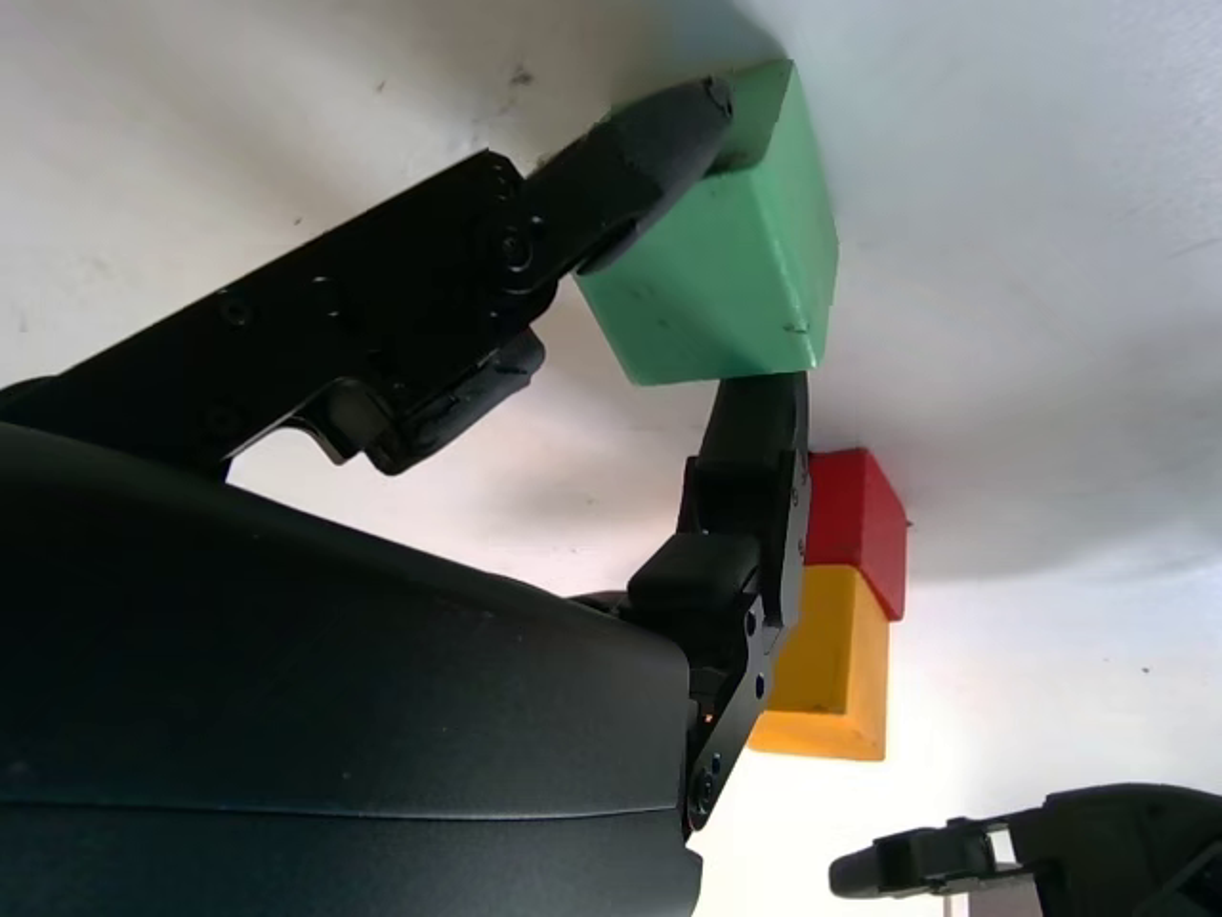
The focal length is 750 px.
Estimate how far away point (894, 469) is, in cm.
26.4
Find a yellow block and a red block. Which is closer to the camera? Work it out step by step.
Yellow block: pixel (825, 711), depth ≈ 20.8 cm
Red block: pixel (860, 524), depth ≈ 23.7 cm
Comparison: 20.8 < 23.7
Closer: yellow block
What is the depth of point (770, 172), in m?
0.125
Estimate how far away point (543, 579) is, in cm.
41.4
